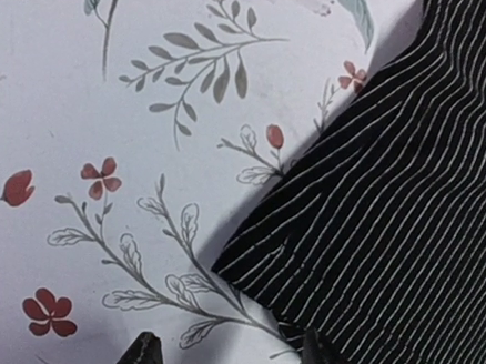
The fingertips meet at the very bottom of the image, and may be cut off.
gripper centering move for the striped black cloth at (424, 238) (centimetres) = right by 7.1, then up by 0.6
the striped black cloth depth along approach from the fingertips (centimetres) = 3.9
